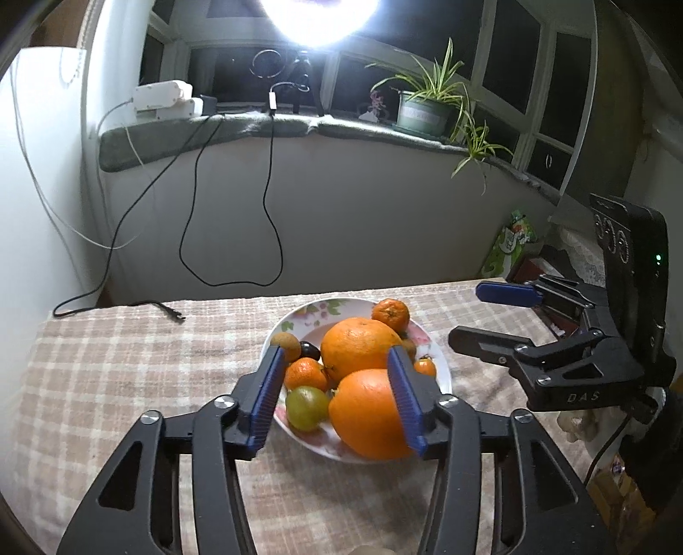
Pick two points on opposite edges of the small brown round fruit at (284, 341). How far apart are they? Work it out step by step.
Actual span ~ 2.9 cm
Edge pixels: (276, 333), (299, 357)
Span in the image = sqrt((299 - 276)**2 + (357 - 333)**2) = 33 px
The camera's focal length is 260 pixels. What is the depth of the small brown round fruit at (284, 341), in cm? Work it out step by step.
Depth = focal length * actual span / span in the image = 260 * 2.9 / 33 = 22.8 cm
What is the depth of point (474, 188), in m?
0.650
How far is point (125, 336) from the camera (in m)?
0.224
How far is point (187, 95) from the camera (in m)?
0.323
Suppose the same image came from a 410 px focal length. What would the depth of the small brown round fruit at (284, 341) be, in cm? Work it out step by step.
Depth = focal length * actual span / span in the image = 410 * 2.9 / 33 = 36.0 cm
